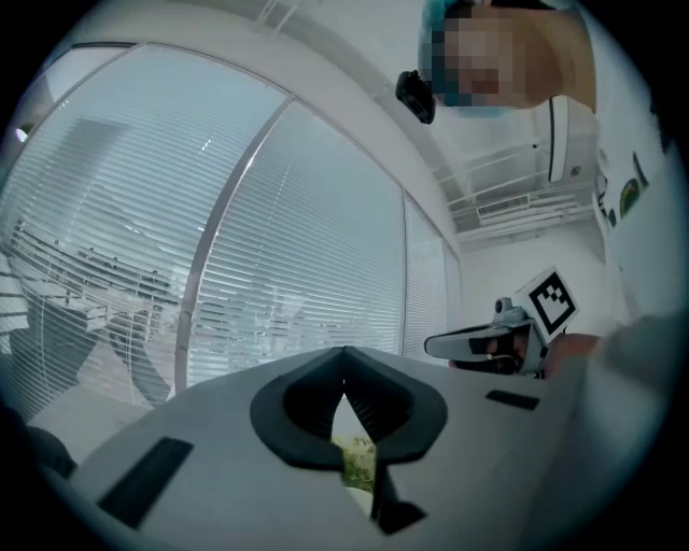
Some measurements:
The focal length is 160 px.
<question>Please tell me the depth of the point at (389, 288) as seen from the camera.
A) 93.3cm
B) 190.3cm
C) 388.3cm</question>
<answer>A</answer>
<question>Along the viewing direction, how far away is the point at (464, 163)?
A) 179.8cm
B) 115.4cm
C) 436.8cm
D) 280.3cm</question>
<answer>A</answer>
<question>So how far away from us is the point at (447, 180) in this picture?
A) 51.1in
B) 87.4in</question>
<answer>B</answer>
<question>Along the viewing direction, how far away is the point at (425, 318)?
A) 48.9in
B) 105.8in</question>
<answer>A</answer>
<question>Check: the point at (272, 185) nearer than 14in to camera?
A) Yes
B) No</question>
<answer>B</answer>
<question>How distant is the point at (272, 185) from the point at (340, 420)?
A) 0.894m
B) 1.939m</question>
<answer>A</answer>
